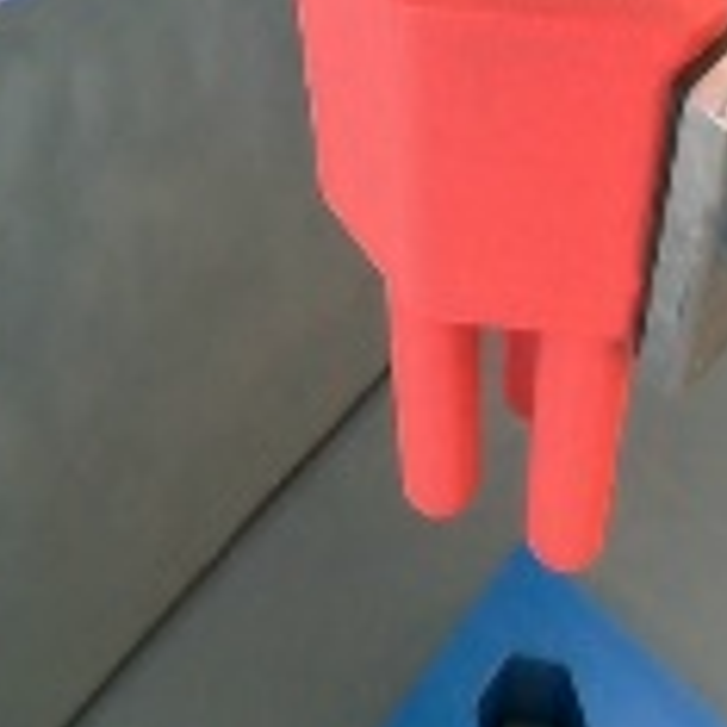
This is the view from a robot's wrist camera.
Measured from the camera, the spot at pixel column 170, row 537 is 46.4 centimetres away.
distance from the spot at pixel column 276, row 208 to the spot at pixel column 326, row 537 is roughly 12.3 centimetres
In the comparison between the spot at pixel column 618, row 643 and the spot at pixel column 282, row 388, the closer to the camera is the spot at pixel column 618, row 643.
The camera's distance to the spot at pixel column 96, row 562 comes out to 44.9 centimetres.
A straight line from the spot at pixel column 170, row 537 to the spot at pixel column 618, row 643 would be 20.9 centimetres long.
